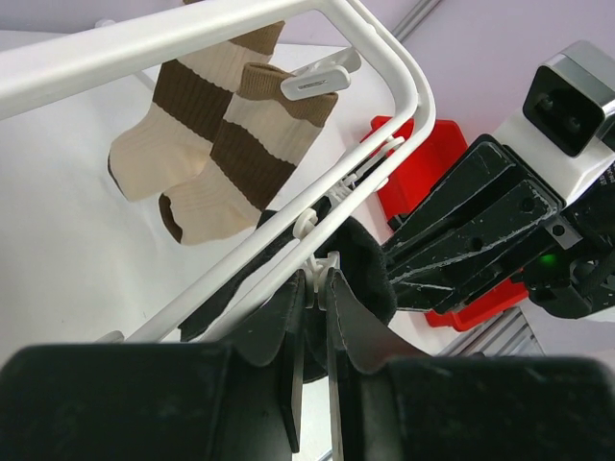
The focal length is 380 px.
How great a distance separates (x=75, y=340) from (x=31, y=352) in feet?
1.546

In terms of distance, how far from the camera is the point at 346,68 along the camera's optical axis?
0.211m

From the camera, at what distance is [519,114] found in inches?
8.49

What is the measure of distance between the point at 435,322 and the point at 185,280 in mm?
463

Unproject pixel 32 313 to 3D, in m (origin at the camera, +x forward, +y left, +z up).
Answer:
(0.410, 0.310, -0.091)

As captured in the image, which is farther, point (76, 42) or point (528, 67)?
point (528, 67)

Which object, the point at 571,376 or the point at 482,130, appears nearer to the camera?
the point at 571,376

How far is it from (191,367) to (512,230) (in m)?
0.201

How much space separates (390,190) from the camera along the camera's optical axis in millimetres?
740

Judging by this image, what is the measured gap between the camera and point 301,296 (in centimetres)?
12.2

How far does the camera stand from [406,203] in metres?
0.708

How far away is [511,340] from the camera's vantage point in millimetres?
849

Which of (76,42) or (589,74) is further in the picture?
(589,74)

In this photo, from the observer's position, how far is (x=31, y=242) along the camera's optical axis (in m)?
0.433

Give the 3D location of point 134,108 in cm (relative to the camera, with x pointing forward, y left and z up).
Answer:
(56.3, 27.0, 18.6)

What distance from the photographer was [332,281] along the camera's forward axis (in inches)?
5.04

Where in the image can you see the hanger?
(192, 35)
